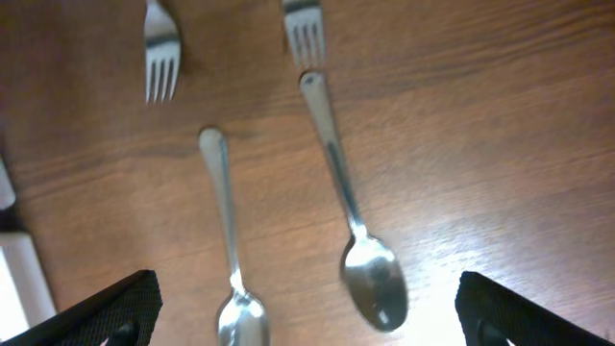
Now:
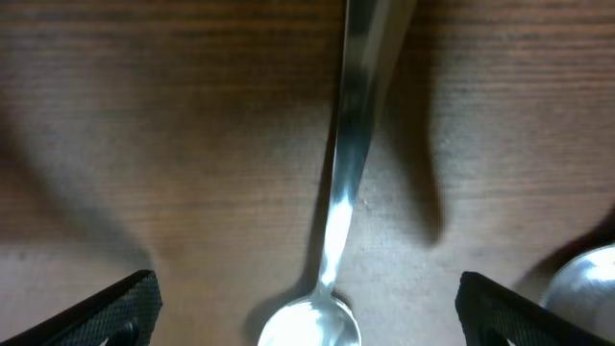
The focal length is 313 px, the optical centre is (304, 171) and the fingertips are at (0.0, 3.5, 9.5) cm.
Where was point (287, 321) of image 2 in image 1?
[226, 320]
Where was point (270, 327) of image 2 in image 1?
[220, 326]
